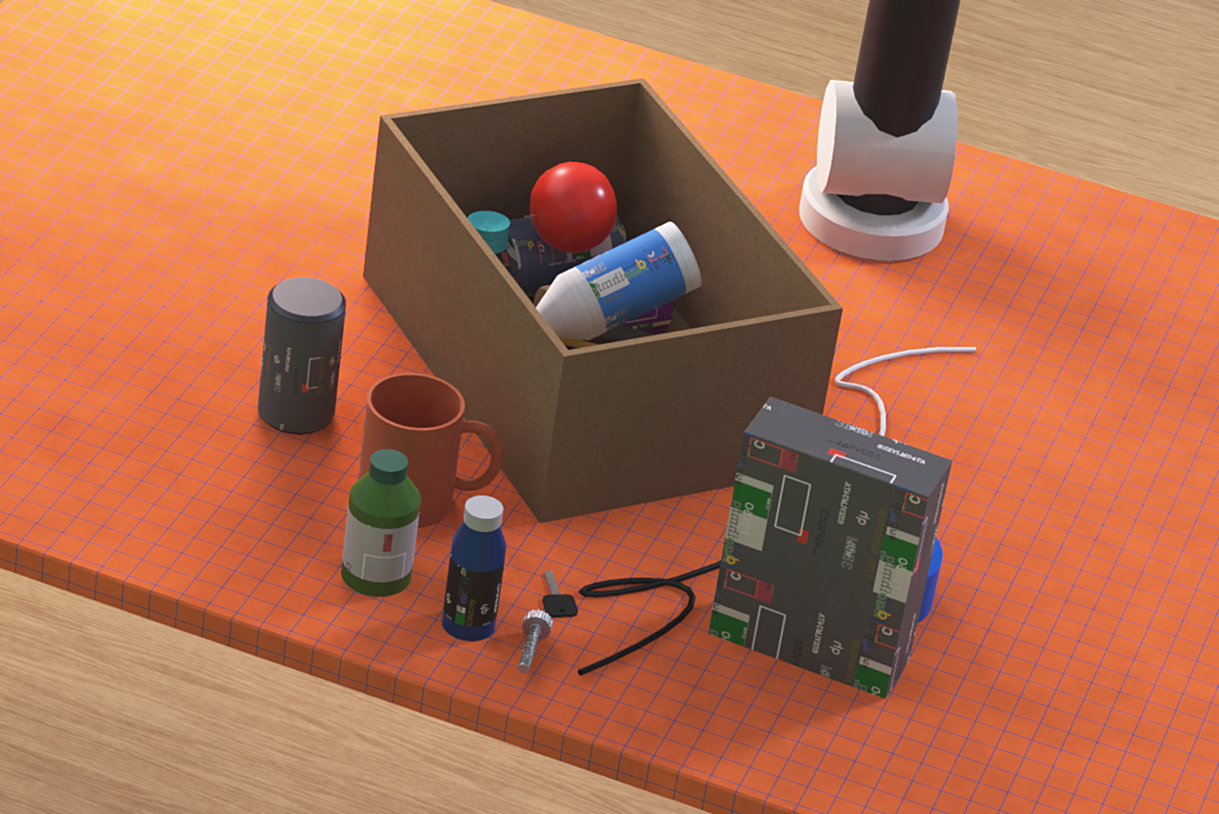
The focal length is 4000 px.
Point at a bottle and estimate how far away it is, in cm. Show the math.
Location: (475, 572)
Endpoints: (448, 564), (502, 571)
Size in pixels = sqrt((502 - 448)^2 + (571 - 564)^2) = 54 px
True size ≈ 4.3 cm
Depth = focal length * true size / size in pixels = 4000 * 4.3 / 54 = 318.5 cm
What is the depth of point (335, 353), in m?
3.361
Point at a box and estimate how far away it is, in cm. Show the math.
Location: (828, 546)
Endpoints: (727, 525), (928, 569)
Size in pixels = sqrt((928 - 727)^2 + (569 - 525)^2) = 206 px
True size ≈ 16.3 cm
Depth = focal length * true size / size in pixels = 4000 * 16.3 / 206 = 316.5 cm
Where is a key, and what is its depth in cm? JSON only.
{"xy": [558, 600], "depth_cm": 324.9}
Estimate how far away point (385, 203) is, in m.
3.528
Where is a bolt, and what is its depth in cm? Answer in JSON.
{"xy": [534, 632], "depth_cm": 319.1}
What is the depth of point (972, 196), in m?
3.846
